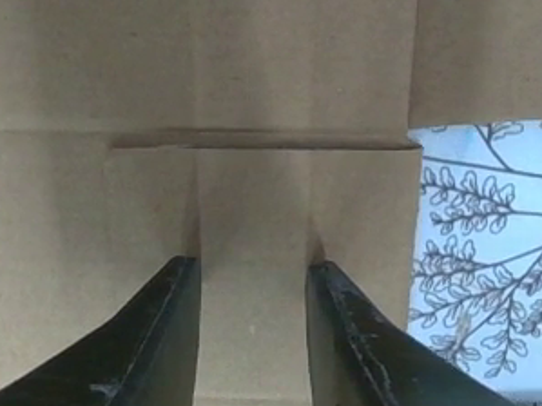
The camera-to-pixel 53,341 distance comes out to 6.4 inches.
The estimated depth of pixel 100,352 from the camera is 3.8 inches.
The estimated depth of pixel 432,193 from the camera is 5.8 inches.
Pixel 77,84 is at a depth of 5.4 inches.
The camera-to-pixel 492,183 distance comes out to 5.7 inches.
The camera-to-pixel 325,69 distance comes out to 5.3 inches.
